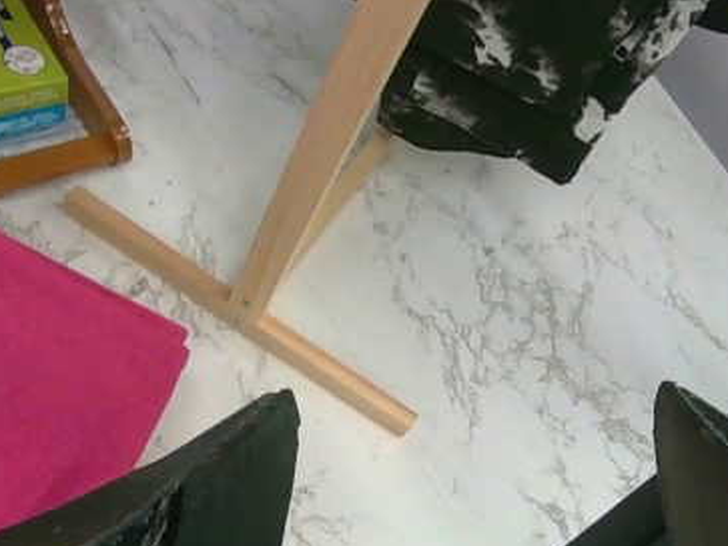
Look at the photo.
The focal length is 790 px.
The depth of point (1, 55) is 52.4 cm.
The distance between the lens and point (23, 131) is 55.2 cm.
Depth-wise, point (478, 510) exceeds point (199, 492) by 44.1 cm.
The depth of point (131, 35) is 65.2 cm.
In camera coordinates, point (229, 512) has a depth of 11.2 cm.
